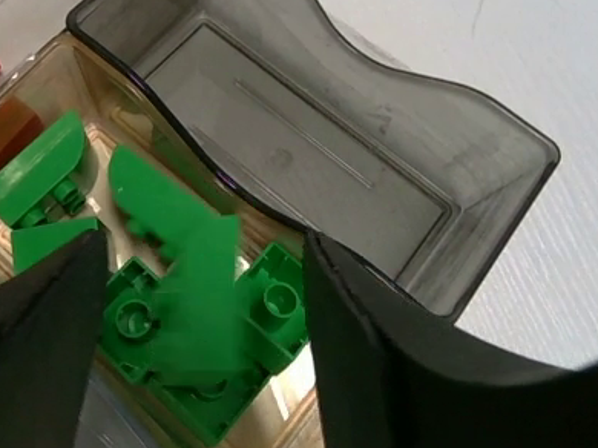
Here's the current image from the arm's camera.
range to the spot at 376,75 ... 23.9 cm
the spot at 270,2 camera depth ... 24.4 cm
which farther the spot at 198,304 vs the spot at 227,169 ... the spot at 227,169
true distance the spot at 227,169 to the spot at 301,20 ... 6.9 cm
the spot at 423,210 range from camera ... 26.9 cm
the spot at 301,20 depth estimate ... 24.1 cm
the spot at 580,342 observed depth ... 26.8 cm
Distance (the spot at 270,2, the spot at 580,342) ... 19.2 cm
